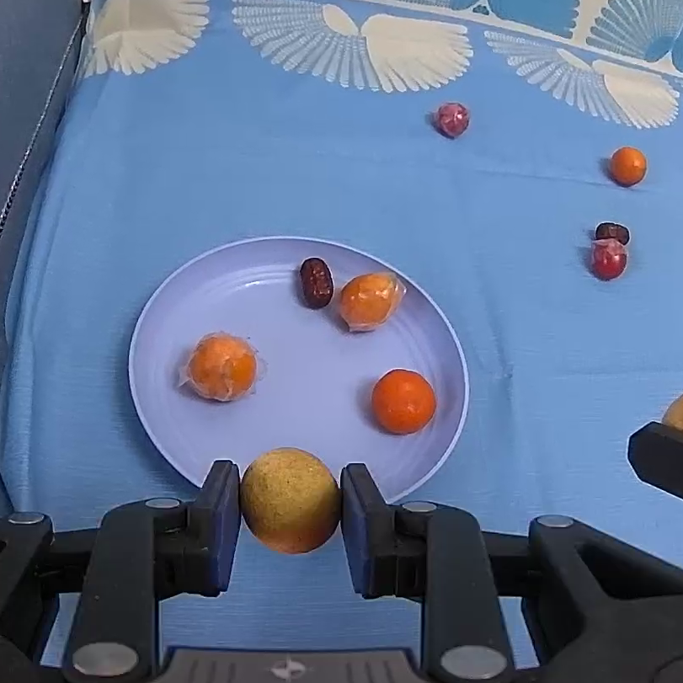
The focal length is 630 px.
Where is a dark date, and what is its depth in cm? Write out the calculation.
Pixel: (314, 283)
Edge pixels: (315, 257), (315, 309)
Size in the image = 309 − 257 = 52 px
Actual size ≈ 3.4 cm
Depth = focal length × actual size / size in the image = 630 × 3.4 / 52 = 41.2 cm
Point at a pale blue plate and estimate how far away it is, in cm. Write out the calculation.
Pixel: (178, 437)
Edge pixels: (129, 353), (468, 377)
Size in the image = √((468 − 129)² + (377 − 353)²) = 340 px
Actual size ≈ 19.7 cm
Depth = focal length × actual size / size in the image = 630 × 19.7 / 340 = 36.5 cm
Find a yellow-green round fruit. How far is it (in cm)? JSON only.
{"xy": [291, 502], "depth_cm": 13.3}
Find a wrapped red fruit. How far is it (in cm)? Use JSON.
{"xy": [453, 119], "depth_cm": 53.1}
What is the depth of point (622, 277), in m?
0.461
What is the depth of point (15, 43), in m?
0.394
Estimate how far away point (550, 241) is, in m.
0.476
